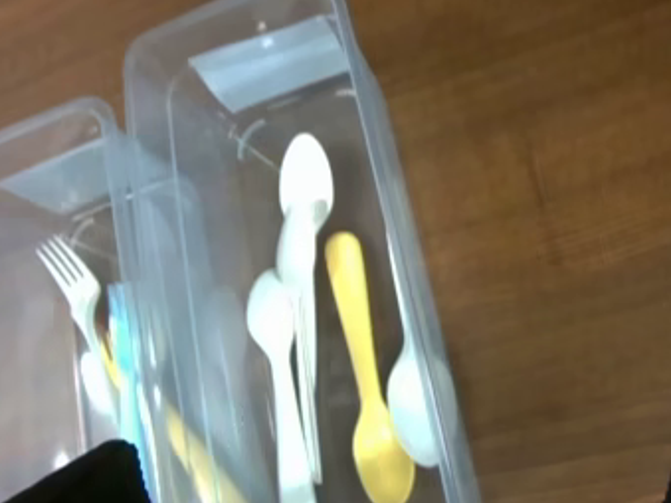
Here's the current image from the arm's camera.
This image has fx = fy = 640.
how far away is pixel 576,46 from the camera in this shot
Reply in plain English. The camera is separated from pixel 576,46 by 383 millimeters.
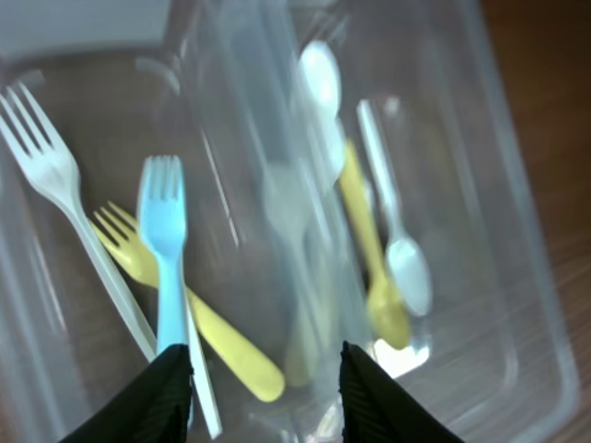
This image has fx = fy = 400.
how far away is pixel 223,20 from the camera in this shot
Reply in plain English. The camera is separated from pixel 223,20 by 275 millimeters.
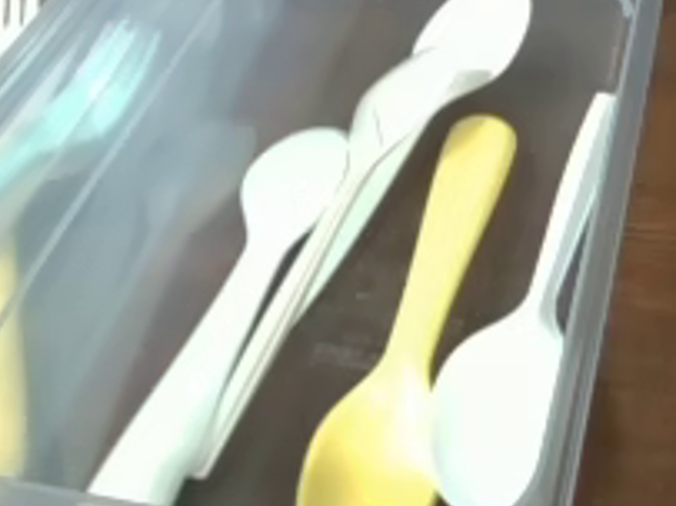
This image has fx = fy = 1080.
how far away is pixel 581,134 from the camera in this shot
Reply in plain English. The camera is separated from pixel 581,134 by 352 millimeters.
